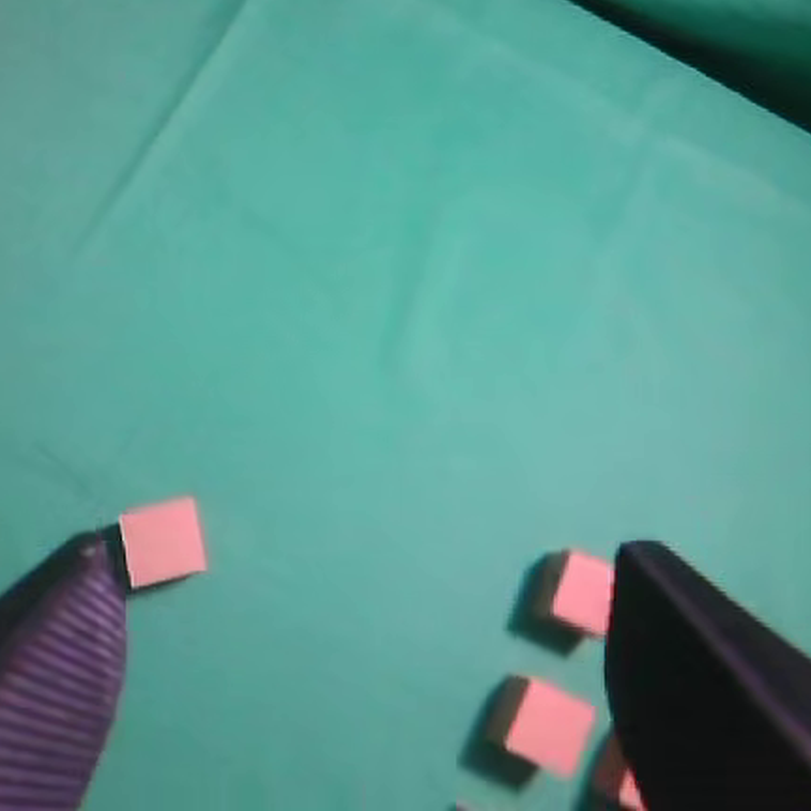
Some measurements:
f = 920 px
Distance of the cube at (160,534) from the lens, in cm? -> Roughly 37.5 centimeters from the viewpoint.
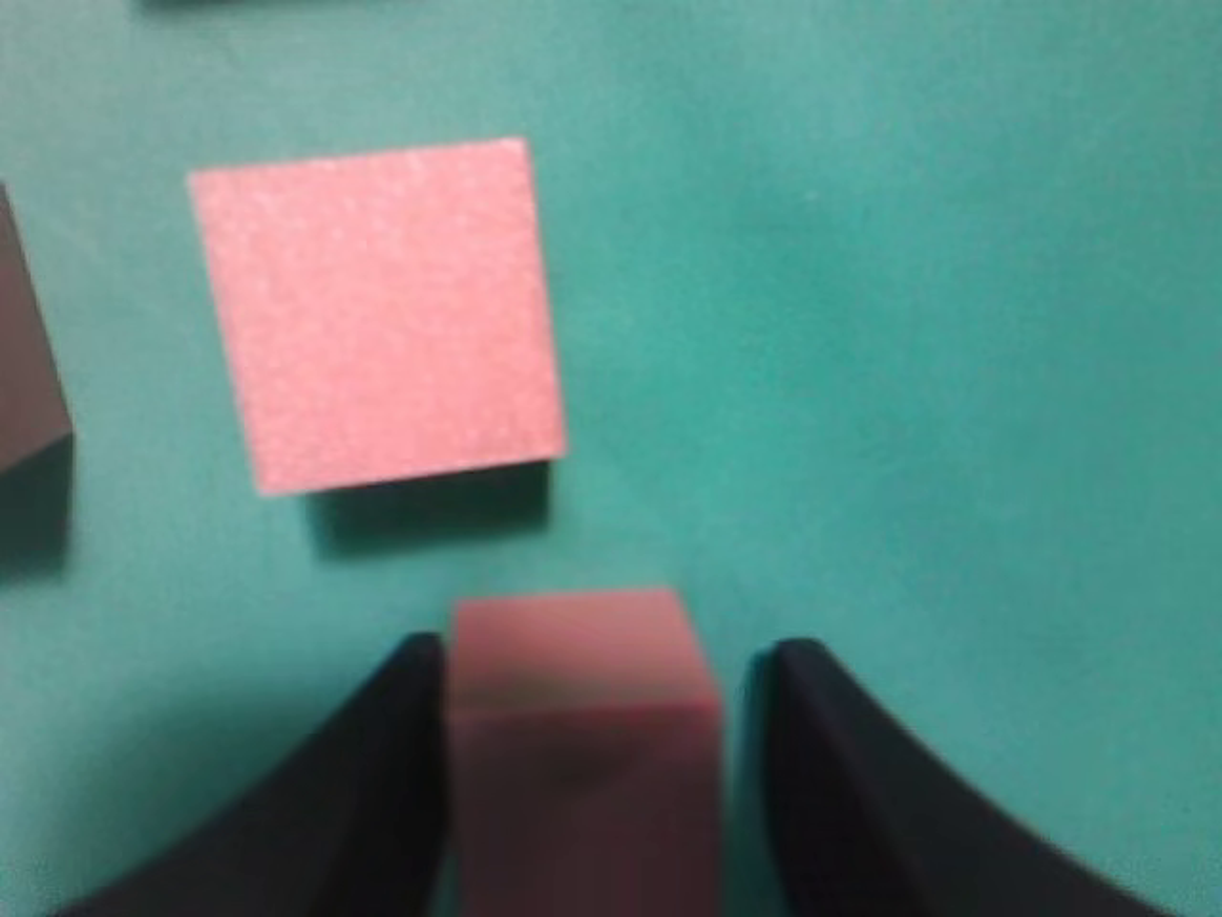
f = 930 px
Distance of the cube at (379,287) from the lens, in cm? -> Roughly 8.6 centimeters from the viewpoint.
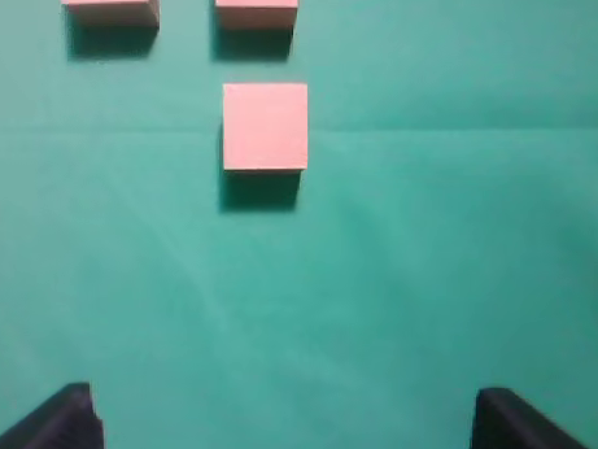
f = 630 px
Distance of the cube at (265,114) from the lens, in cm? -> Roughly 23.0 centimeters from the viewpoint.
